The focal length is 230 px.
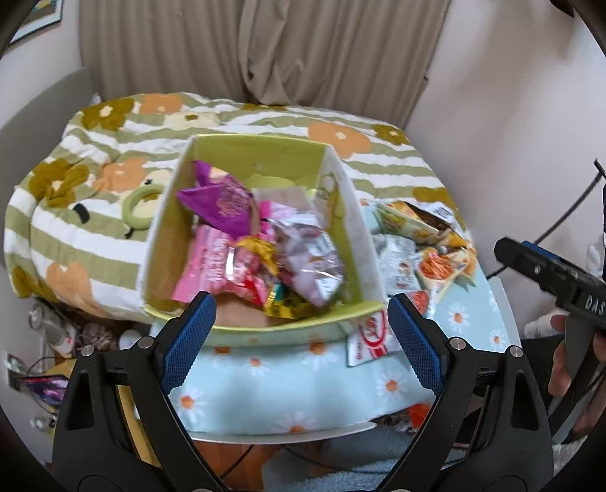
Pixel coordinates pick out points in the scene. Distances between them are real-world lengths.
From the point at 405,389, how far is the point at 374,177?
825 millimetres

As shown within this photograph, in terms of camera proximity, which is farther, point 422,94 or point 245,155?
point 422,94

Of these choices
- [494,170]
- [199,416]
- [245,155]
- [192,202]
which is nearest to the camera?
[199,416]

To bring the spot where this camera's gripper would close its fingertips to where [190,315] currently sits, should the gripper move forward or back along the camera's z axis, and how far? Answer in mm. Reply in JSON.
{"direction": "back", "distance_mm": 36}

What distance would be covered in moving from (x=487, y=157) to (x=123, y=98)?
5.910ft

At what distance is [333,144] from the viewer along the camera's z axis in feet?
3.261

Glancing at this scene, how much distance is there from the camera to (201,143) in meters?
0.360

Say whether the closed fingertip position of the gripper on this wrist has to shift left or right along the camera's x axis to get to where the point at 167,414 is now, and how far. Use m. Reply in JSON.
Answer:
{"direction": "left", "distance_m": 0.039}

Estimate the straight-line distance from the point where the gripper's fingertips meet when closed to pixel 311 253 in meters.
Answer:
0.132

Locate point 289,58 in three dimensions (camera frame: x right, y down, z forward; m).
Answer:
(-0.064, -0.964, 1.016)

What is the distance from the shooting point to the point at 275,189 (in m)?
0.425

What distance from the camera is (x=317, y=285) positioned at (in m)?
0.237

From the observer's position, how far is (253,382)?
268mm

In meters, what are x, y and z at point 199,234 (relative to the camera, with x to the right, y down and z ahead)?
(-0.150, 0.001, 0.325)

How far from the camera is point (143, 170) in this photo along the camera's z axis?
72.0 centimetres

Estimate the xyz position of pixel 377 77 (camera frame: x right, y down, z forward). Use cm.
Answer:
(48.5, -99.8, 118.9)

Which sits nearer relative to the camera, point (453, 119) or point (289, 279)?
point (289, 279)

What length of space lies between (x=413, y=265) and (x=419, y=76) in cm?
140.1

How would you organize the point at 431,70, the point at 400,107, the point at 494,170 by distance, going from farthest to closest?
the point at 400,107 > the point at 431,70 > the point at 494,170

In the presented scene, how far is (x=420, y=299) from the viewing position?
0.301 meters

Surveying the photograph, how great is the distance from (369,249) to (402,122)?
147.3cm

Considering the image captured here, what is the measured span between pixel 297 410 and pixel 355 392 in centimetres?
8.5

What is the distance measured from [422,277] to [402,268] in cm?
4.6

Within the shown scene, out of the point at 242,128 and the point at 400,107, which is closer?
the point at 242,128

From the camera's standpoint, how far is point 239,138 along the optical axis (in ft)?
1.232

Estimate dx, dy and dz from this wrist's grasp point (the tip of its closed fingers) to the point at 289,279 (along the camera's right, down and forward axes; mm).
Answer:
(-12, 16, 129)

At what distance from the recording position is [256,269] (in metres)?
0.307
